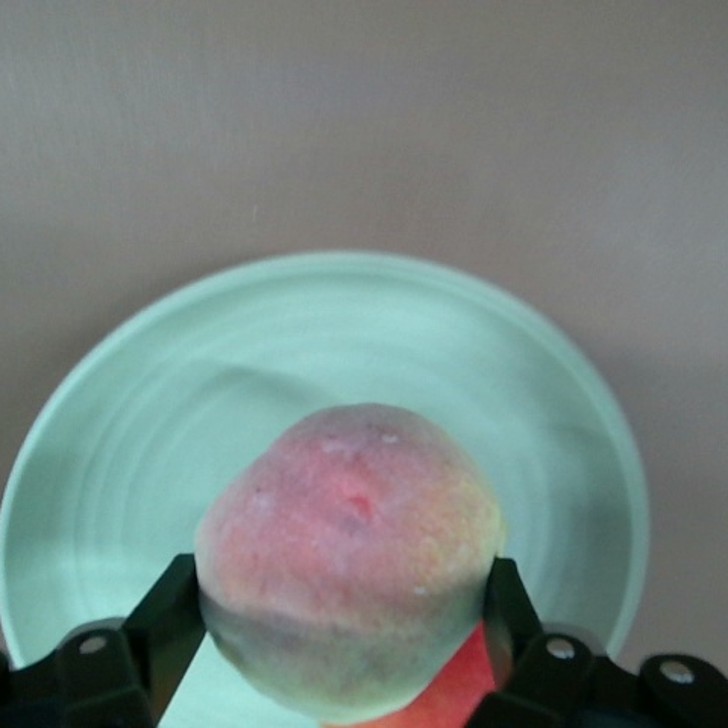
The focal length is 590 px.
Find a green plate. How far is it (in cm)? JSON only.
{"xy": [190, 390], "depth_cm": 20.7}
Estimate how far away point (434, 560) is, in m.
0.123
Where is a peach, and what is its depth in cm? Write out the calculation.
Location: (345, 554)
Opposite edges: (238, 670), (465, 455)
Size in pixels = √((465 - 238)² + (670 - 455)²) = 313 px
Real size ≈ 7.0 cm
Depth = focal length · real size / size in pixels = 590 · 7.0 / 313 = 13.2 cm
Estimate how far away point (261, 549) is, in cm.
12.2
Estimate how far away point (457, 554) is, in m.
0.126
